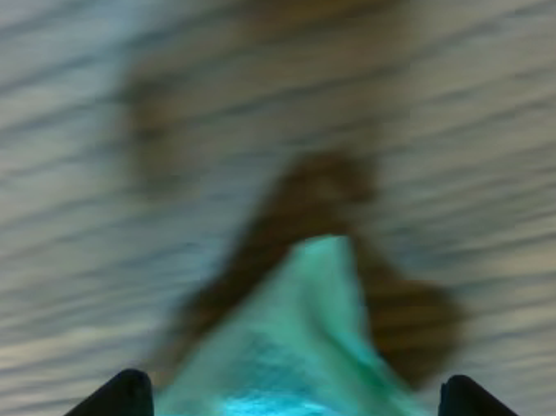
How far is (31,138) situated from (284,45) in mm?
56

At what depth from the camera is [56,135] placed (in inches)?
4.45

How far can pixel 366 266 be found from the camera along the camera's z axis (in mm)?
129

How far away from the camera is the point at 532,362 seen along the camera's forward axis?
0.144 metres

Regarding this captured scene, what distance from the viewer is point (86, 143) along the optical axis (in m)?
0.114

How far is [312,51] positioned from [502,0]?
1.53 inches

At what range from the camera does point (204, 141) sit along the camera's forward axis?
0.114 metres

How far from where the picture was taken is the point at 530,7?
103 millimetres

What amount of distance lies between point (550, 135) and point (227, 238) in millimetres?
76

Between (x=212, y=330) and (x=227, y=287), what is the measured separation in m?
0.014

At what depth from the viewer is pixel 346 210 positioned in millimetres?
122

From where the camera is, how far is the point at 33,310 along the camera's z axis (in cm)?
13.2

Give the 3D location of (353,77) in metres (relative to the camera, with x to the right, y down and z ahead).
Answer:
(0.016, -0.027, 0.109)

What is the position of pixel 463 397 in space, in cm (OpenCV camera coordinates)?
(2.9, 3.0, 8.2)

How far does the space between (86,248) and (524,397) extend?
0.126 meters

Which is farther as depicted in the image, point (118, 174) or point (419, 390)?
point (419, 390)

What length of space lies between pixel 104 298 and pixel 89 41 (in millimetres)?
61

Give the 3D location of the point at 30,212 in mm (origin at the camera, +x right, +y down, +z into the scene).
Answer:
(-55, 1, 120)

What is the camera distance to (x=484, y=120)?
0.113 metres

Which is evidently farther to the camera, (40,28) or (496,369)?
(496,369)

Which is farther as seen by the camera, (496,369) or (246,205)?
(496,369)
